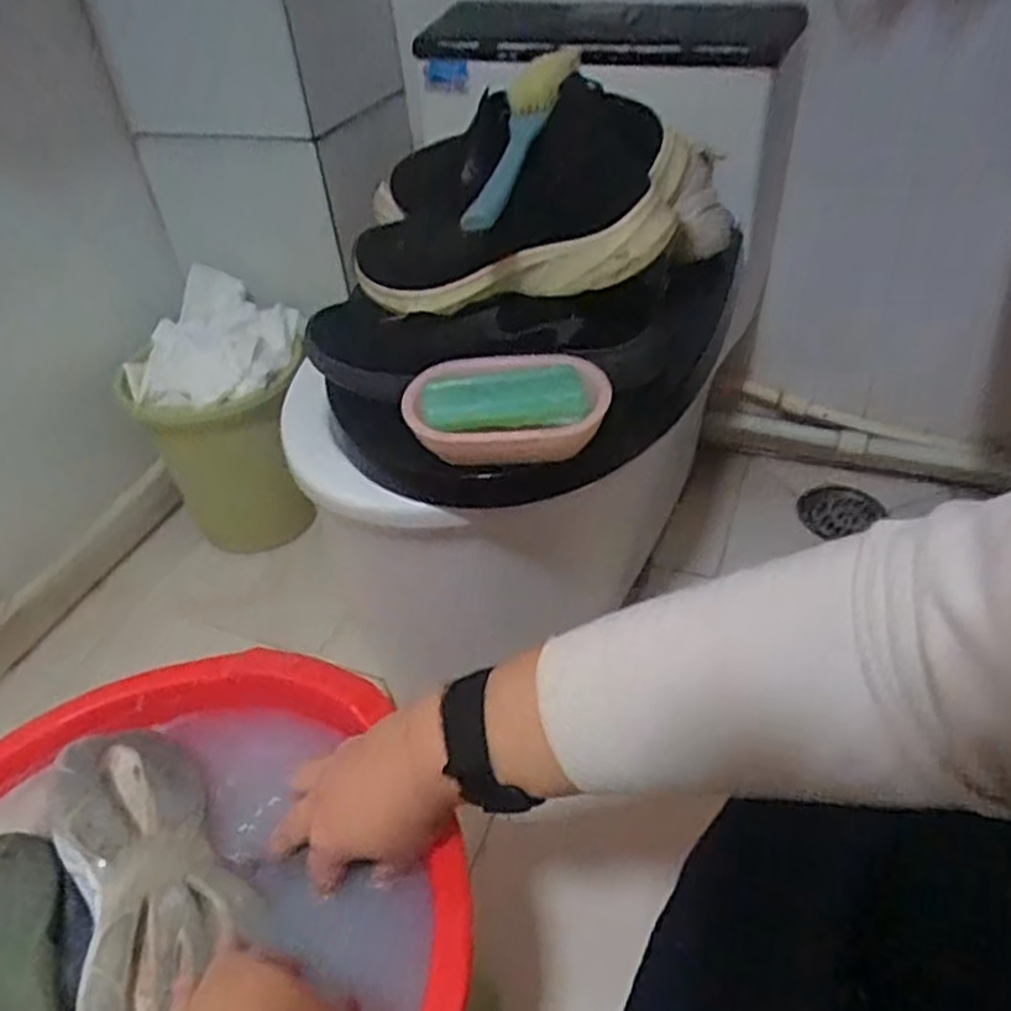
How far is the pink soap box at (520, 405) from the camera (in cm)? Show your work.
Endpoints: (399, 409), (611, 399)
Physical size ≈ 15.6 cm
Size in the image = sqrt((611 - 399)^2 + (409 - 399)^2) = 212 px
Focal length ≈ 780 px
Distance from the camera = focal length * physical size / size in the image = 780 * 15.6 / 212 = 57.4 cm
